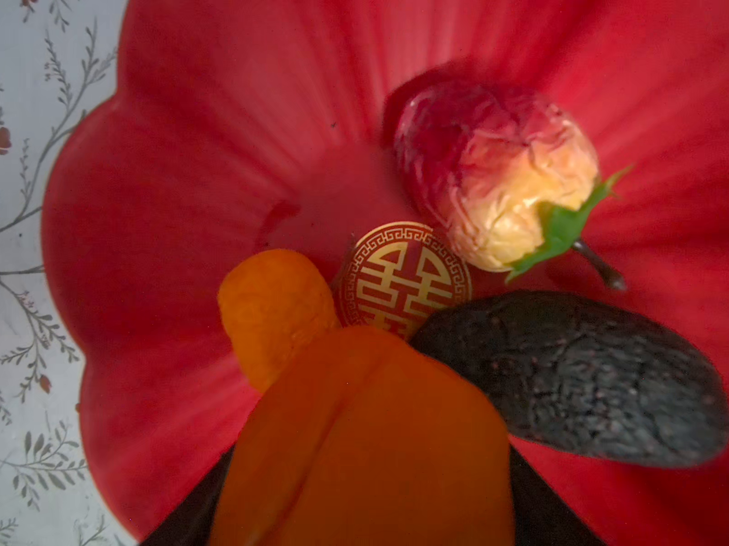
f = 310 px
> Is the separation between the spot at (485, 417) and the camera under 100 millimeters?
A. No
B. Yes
B.
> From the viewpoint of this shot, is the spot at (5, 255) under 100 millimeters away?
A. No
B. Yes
A.
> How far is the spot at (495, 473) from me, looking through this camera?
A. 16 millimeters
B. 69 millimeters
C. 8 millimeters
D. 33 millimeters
B.
